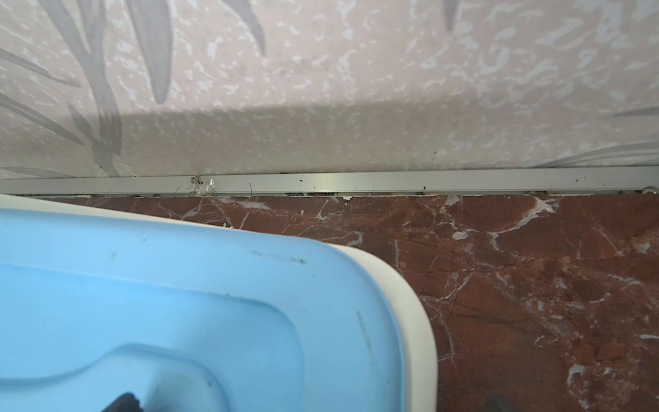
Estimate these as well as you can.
- depth reading for the blue lid at 46,303: 11.6 cm
- dist the blue lid at 46,303 to the surface at 189,347: 6.1 cm
- z offset the surface at 394,179 from the surface at 541,300: 8.2 cm
- estimated depth of the surface at 579,156: 31.7 cm
- depth reading for the surface at 189,347: 10.3 cm
